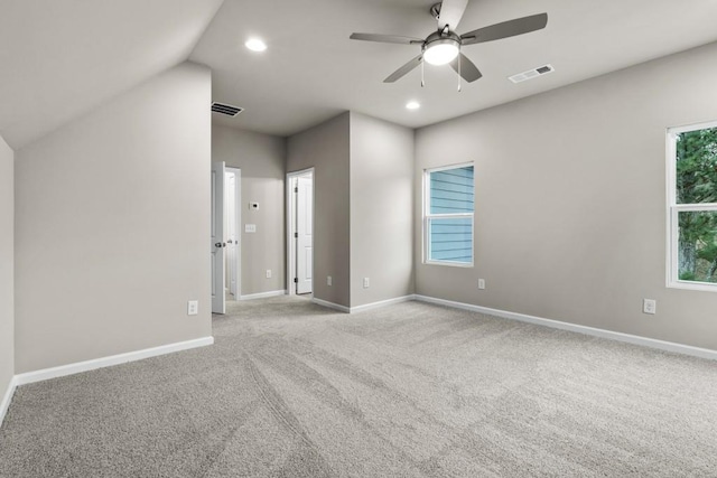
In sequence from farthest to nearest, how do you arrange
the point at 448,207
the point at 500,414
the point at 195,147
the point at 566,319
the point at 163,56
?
the point at 448,207 > the point at 566,319 > the point at 195,147 > the point at 163,56 > the point at 500,414

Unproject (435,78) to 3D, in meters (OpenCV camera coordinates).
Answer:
(0.78, -1.63, 3.58)

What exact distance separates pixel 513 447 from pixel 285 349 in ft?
6.58

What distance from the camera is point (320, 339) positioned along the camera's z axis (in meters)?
3.46

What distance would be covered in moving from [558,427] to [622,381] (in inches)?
39.2

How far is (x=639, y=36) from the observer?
2.78m

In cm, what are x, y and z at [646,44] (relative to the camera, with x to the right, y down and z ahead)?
(238, -161, 290)

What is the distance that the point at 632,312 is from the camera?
335cm

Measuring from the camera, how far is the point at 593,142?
11.7ft

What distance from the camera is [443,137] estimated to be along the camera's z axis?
501 centimetres

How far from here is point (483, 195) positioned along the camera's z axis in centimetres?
459

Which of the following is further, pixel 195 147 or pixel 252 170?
pixel 252 170

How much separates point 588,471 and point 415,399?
0.95 m

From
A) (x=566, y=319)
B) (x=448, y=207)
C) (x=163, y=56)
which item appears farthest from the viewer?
(x=448, y=207)

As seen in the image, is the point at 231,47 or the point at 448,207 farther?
the point at 448,207

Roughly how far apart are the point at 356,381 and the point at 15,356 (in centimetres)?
236

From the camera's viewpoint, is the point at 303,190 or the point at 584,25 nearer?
the point at 584,25

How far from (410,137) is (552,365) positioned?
3.66 m

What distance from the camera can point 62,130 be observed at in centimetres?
256

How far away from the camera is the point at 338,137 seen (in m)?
4.72

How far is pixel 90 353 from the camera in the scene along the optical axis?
2.69m

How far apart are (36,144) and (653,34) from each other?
467cm

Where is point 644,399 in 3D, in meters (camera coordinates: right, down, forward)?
(1.85, 1.03, 2.27)
